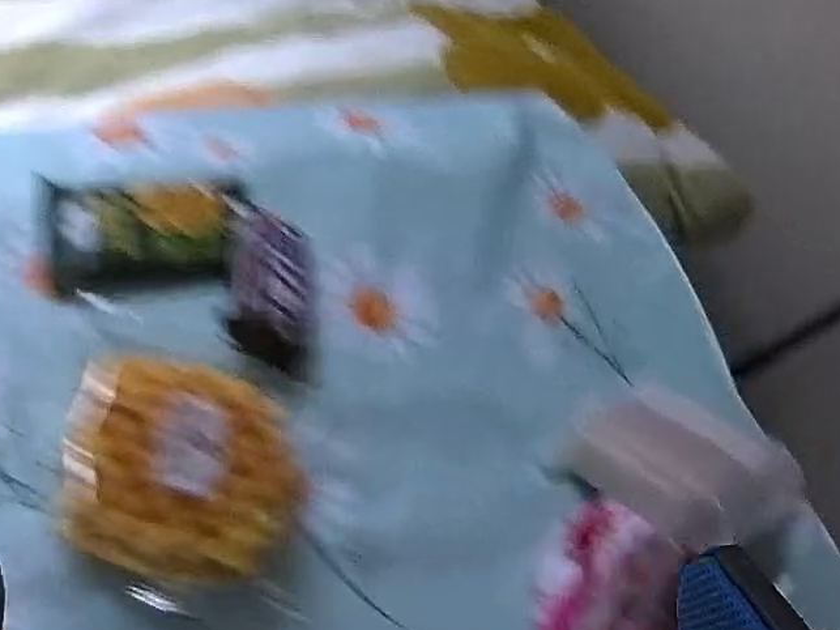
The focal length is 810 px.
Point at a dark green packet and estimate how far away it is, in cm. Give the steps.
Location: (150, 229)
Edge pixels: (46, 238), (230, 238)
Size in pixels = 230 - 46 = 184 px
True size ≈ 8.3 cm
Depth = focal length * true size / size in pixels = 810 * 8.3 / 184 = 36.5 cm
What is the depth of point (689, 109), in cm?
90.9
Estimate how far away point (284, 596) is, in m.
0.290
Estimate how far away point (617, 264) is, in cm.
42.4
